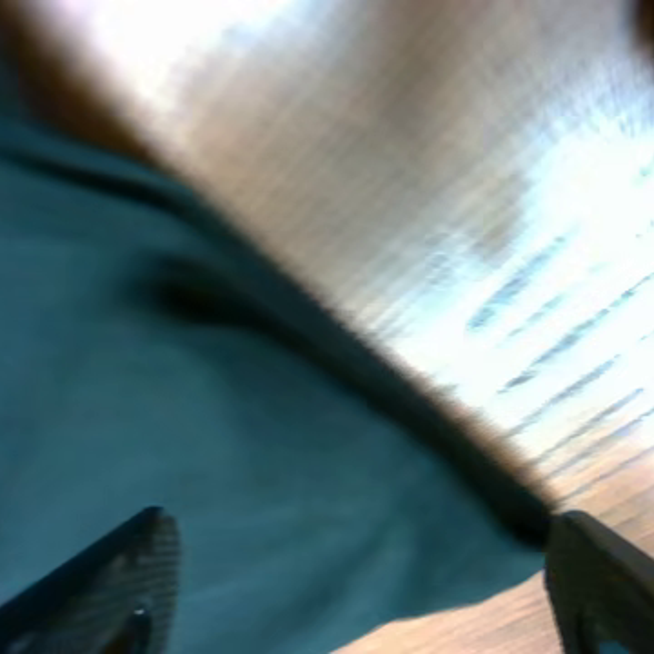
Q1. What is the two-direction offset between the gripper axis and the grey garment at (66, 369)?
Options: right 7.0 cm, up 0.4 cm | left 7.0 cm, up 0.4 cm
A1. left 7.0 cm, up 0.4 cm

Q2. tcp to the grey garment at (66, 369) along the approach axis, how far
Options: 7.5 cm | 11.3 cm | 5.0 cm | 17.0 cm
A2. 5.0 cm

